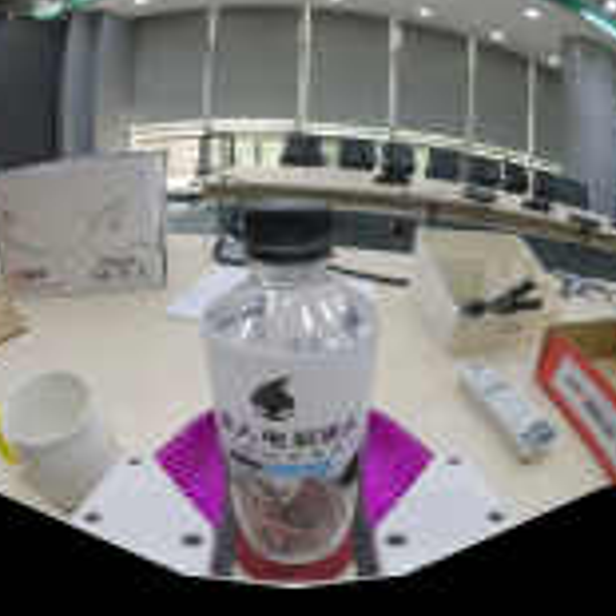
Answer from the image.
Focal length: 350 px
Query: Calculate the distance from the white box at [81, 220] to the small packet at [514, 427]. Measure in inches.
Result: 24.0
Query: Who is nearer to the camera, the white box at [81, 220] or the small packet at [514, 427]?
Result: small packet
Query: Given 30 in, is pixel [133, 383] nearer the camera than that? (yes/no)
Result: yes
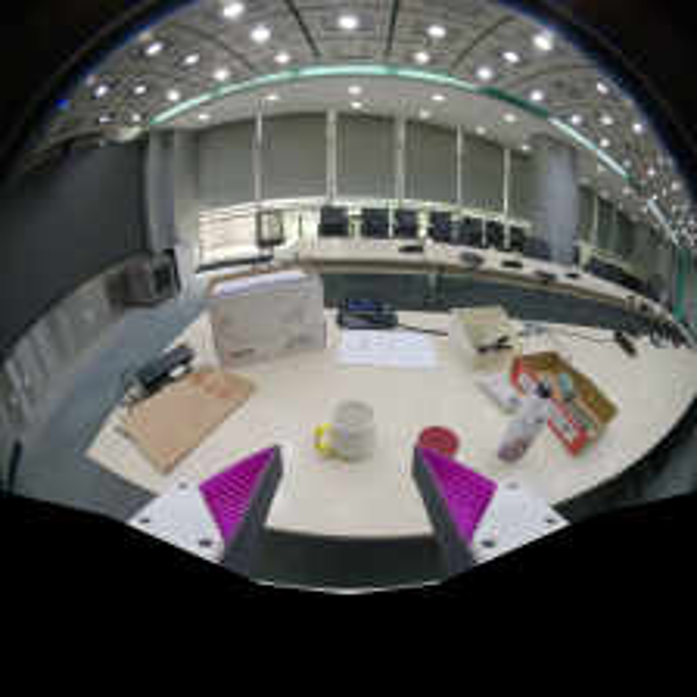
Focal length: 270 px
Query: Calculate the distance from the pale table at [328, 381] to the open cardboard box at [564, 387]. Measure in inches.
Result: 26.8
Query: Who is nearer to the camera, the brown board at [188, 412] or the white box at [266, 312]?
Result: brown board
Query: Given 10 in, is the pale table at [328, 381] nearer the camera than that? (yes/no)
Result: no
